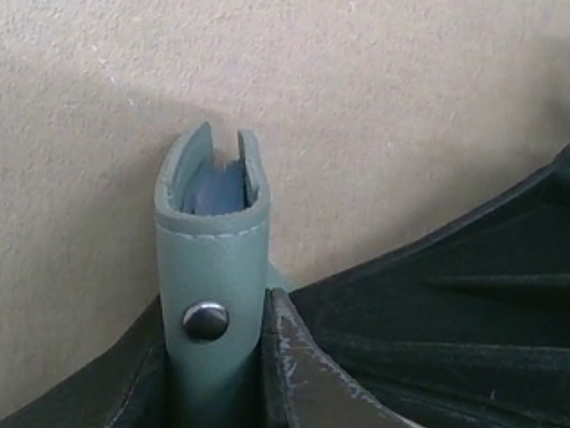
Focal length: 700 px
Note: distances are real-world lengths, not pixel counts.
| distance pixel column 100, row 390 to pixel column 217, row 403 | 22 millimeters |
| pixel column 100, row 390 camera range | 90 millimeters |
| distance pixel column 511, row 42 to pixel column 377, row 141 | 67 millimeters |
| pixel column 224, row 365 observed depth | 104 millimeters |
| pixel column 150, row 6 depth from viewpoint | 164 millimeters |
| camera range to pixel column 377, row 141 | 206 millimeters |
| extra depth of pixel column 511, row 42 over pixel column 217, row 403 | 128 millimeters |
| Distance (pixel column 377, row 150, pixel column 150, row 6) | 79 millimeters |
